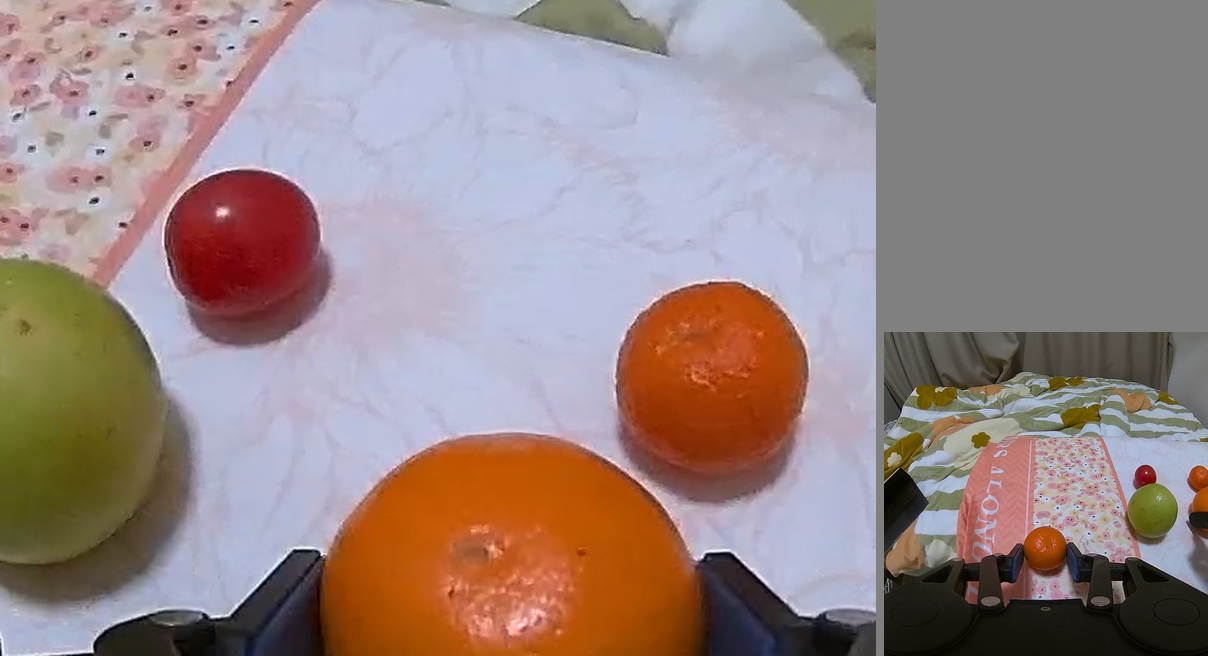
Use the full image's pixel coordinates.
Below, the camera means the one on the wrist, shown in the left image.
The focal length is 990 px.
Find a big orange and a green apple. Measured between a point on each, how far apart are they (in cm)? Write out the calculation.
Big orange: pixel (514, 612), depth ≈ 11.5 cm
Green apple: pixel (25, 408), depth ≈ 14.5 cm
Difference across the image ≈ 8.1 cm
Depth difference = 14.5 - 11.5 = 3.0 cm
Straight-line distance = √(difference across the image² + depth difference²) = √(8.1² + 3.0²) = 8.6 cm
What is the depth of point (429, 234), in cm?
22.4
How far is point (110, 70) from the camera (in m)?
0.257
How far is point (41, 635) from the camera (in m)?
0.165
